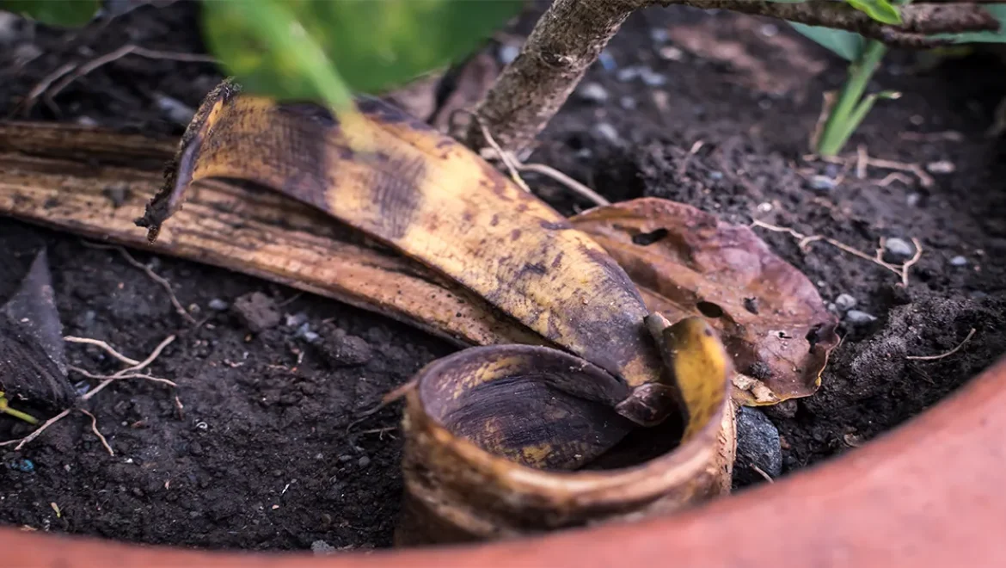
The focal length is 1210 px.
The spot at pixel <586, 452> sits 26.5 cm from the camera.
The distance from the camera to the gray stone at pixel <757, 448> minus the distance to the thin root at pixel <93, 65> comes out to -9.4 cm.
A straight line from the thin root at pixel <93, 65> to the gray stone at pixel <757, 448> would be 23.0 cm long.
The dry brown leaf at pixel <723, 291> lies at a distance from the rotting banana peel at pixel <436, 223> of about 7.4 cm.
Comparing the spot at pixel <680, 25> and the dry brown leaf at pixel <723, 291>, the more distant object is the spot at pixel <680, 25>.
